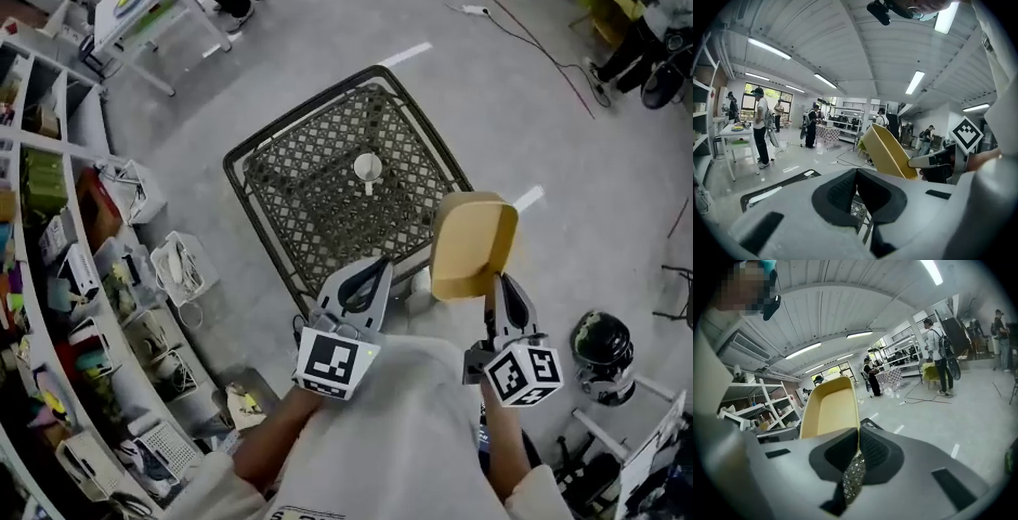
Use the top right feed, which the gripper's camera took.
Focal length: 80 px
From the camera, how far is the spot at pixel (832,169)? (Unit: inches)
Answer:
Around 65.7 in.
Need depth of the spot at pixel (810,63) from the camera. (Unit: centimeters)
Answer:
Around 189.5 cm.
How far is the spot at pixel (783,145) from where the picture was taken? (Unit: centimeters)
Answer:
Around 203.5 cm.
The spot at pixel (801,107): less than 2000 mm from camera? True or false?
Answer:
False.
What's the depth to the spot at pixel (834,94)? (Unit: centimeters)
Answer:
Around 457.5 cm.
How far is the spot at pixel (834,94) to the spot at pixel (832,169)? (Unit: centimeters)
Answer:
Around 433.1 cm.
